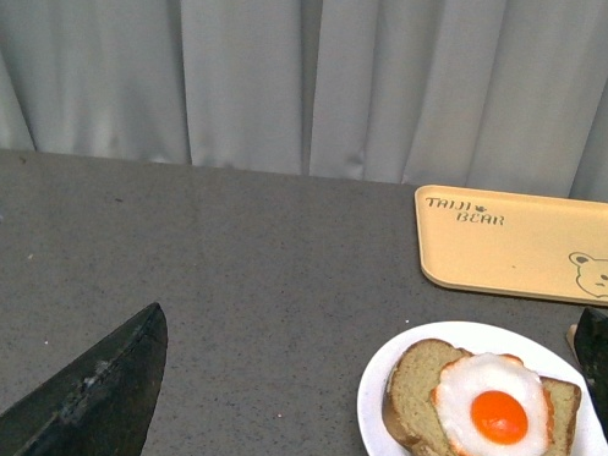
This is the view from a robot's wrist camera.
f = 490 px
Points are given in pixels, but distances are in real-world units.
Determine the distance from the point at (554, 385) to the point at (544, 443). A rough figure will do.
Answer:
Best guess: 5 cm.
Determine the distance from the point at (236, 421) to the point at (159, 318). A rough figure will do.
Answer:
Best guess: 33 cm.
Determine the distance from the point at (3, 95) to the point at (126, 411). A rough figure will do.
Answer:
Best guess: 83 cm.
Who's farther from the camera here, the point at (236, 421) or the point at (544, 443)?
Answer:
It's the point at (236, 421).
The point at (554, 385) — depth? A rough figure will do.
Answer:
It's 36 cm away.
